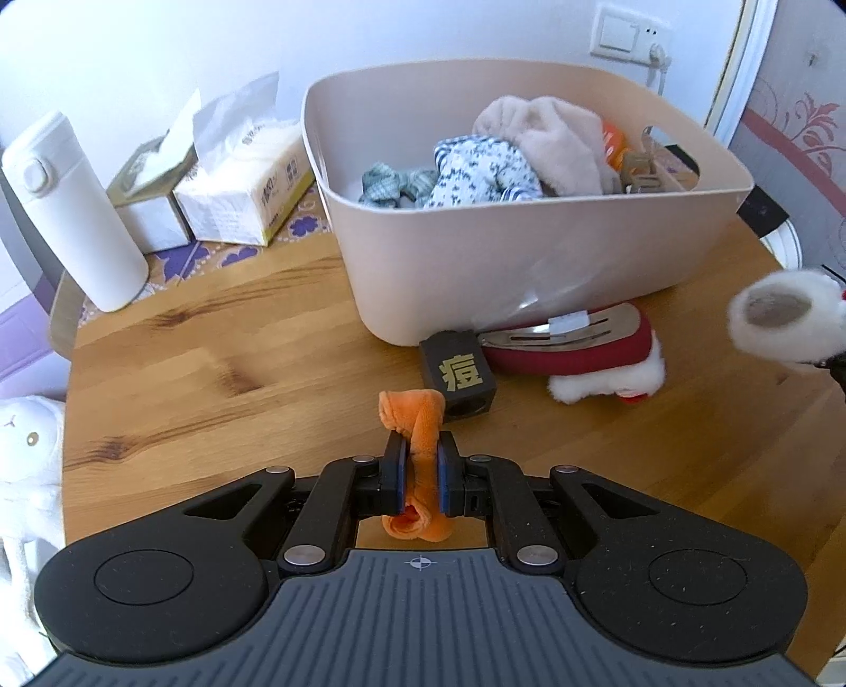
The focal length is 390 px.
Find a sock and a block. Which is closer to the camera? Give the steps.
Sock: at (418, 423), depth ≈ 12.5 cm
Block: at (459, 373), depth ≈ 21.1 cm
Comparison: 12.5 < 21.1
Answer: sock
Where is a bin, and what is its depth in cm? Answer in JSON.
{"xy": [529, 265], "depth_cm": 18.7}
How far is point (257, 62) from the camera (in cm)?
31.6
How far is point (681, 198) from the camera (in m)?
0.163
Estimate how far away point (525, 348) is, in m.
0.226
